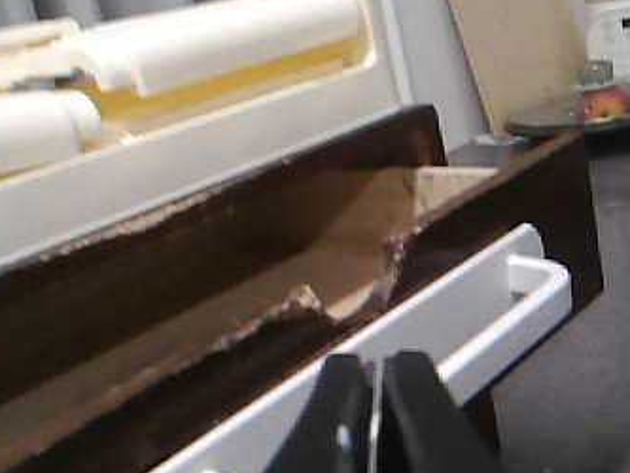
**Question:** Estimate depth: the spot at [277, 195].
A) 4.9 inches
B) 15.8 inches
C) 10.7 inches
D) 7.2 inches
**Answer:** B

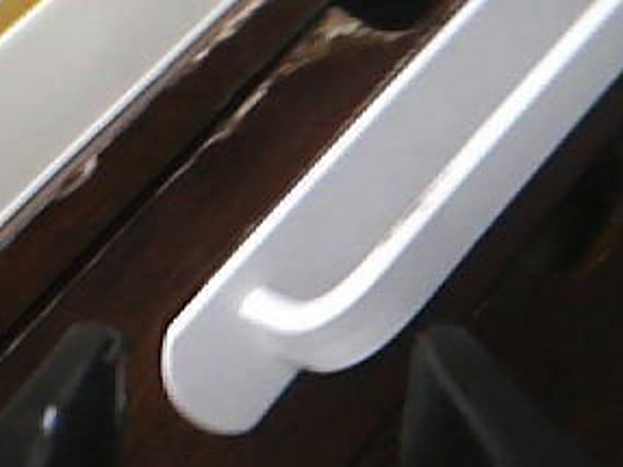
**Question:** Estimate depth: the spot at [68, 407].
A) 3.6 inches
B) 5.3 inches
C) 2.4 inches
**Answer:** A

